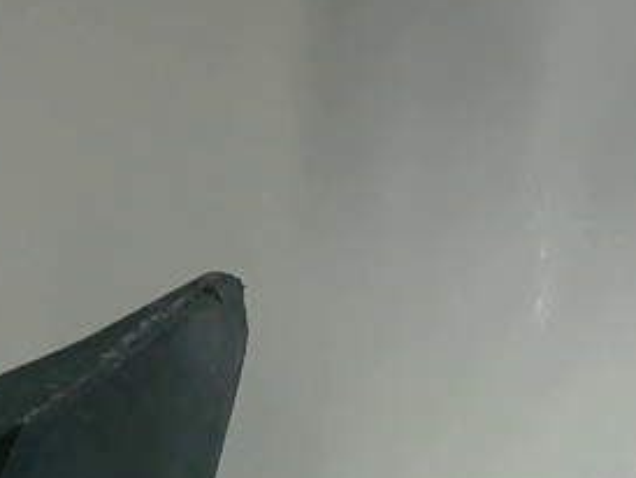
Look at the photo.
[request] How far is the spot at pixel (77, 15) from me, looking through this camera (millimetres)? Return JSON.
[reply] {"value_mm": 276}
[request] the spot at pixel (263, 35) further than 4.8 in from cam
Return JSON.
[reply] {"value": true}
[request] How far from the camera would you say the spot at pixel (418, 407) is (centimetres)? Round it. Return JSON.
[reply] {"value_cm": 29}
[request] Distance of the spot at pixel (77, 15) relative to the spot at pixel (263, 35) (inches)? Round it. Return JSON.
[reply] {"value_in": 2}
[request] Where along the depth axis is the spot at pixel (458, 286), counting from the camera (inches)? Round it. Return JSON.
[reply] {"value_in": 11}
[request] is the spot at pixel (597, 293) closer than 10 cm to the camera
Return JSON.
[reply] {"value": false}
